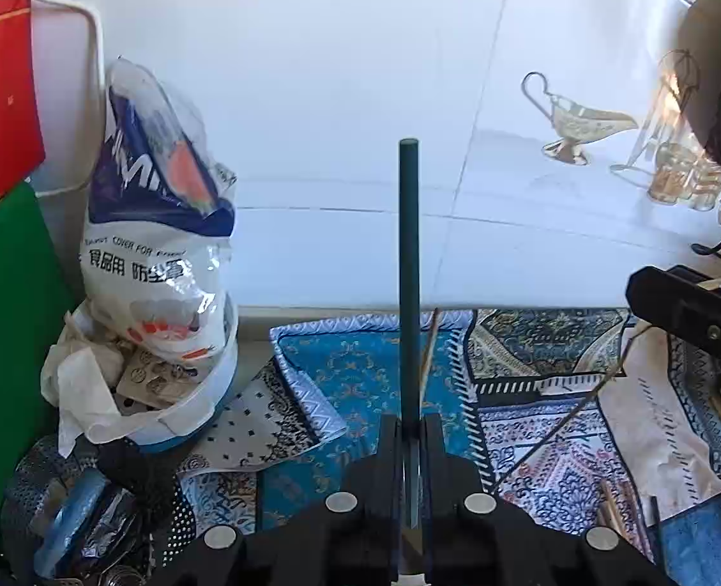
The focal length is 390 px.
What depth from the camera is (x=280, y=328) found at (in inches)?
16.03

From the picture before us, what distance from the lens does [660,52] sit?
0.231m

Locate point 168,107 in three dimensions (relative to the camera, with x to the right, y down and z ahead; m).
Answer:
(-0.123, -0.116, 0.205)

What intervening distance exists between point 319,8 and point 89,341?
1.126ft

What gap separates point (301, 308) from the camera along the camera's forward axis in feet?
1.439

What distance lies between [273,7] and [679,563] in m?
0.655

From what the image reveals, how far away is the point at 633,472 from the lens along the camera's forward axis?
331mm

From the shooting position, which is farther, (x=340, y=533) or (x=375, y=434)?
(x=375, y=434)

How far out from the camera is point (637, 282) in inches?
4.30

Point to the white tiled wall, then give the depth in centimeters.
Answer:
[349, 76], 27.9 centimeters

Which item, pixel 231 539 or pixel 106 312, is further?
pixel 106 312

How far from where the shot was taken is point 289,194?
349 mm

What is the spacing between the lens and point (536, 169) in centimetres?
33.0

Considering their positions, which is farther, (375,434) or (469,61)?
(375,434)

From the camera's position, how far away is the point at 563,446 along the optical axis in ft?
1.193

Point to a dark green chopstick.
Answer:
(409,274)

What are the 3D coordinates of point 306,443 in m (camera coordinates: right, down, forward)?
(-0.056, 0.146, 0.363)

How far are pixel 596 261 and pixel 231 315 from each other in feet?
1.319

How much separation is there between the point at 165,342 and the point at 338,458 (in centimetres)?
19.2
